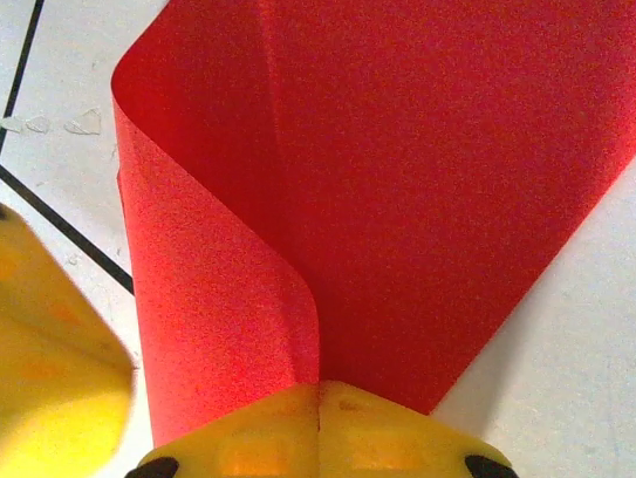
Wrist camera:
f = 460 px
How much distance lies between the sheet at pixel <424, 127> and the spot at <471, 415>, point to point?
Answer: 0.052 metres
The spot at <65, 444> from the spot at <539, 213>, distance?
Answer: 0.078 metres
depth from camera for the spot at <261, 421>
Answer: 0.074 metres
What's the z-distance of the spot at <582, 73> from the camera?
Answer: 0.073 metres
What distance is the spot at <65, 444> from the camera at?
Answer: 0.060 metres
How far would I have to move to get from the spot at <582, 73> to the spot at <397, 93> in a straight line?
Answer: 0.030 metres
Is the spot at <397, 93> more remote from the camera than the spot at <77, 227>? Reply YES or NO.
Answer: NO
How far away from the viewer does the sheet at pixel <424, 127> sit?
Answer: 0.084 metres
